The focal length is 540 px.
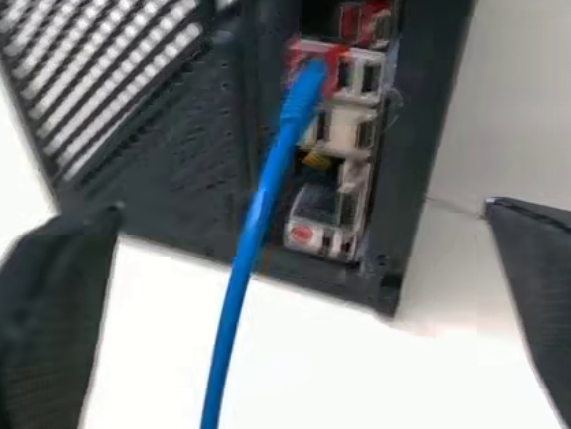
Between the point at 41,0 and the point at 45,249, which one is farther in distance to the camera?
the point at 41,0

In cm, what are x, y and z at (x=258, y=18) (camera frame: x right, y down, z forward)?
(-0.9, -6.3, 16.9)

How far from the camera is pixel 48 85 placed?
8.39 inches

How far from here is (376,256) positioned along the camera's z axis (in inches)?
9.17

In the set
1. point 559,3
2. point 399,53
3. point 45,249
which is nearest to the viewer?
point 45,249

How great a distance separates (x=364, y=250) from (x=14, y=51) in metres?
0.165

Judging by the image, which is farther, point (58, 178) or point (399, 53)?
point (58, 178)

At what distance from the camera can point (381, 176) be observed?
20.2cm

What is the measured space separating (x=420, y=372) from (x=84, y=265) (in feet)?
0.620

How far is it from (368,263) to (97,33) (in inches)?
5.67

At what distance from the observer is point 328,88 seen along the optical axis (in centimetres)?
18.1

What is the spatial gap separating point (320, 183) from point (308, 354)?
0.257ft

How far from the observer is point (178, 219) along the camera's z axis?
254mm

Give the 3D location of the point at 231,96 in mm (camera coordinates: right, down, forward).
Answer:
(-20, -43, 193)

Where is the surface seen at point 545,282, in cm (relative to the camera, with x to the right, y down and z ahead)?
(4.0, 1.0, 8.6)

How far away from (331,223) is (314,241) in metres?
0.015

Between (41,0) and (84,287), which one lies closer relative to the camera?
(84,287)

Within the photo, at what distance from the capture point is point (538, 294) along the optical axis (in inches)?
3.51

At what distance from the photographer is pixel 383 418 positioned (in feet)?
0.728

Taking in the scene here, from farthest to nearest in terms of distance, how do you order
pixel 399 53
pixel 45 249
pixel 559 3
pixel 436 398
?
pixel 559 3 → pixel 436 398 → pixel 399 53 → pixel 45 249

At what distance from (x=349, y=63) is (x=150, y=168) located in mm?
105

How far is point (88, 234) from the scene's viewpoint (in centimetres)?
8.1

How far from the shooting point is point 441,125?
178 millimetres
